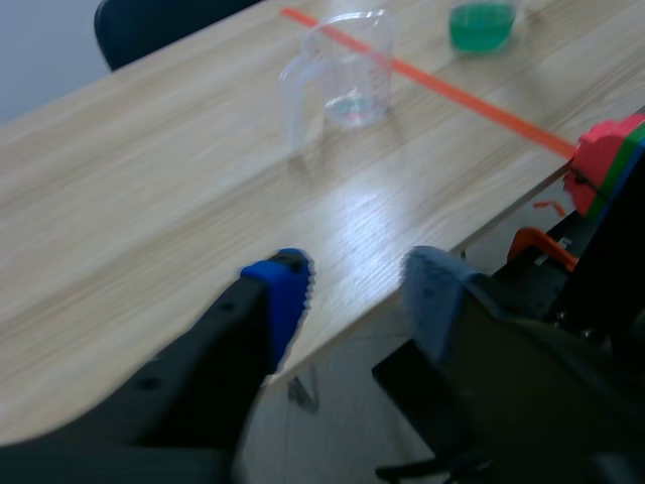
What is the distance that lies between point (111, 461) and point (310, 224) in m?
0.314

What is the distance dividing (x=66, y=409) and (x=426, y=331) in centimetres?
29.5

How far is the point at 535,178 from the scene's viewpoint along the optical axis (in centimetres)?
34.9

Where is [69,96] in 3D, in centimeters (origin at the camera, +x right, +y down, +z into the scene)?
(-39.4, -23.7, 60.2)

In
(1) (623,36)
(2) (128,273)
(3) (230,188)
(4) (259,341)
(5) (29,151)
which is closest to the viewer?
(4) (259,341)

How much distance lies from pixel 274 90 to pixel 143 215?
23.3 cm

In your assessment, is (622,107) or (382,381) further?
(382,381)

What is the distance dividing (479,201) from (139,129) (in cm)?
42.5

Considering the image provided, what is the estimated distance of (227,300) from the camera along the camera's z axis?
10.3 cm

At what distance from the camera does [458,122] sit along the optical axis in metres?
0.411

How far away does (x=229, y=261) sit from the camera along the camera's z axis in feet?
1.155

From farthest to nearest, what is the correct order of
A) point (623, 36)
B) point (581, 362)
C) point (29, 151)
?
point (29, 151)
point (623, 36)
point (581, 362)

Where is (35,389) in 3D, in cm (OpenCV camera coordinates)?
(-22.8, 11.0, 30.8)

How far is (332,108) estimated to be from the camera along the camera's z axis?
0.421 metres

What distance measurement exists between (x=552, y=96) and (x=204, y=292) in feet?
1.315

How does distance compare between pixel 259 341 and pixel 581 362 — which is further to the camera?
pixel 259 341

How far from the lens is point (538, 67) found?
1.454 ft

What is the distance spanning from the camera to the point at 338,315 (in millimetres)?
302

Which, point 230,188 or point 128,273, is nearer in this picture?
point 128,273

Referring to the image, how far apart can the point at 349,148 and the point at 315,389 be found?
752 millimetres

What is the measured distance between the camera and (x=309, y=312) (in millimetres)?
308

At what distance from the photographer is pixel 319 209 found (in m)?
0.371

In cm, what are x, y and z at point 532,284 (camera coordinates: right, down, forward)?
(27.0, 4.5, 51.5)
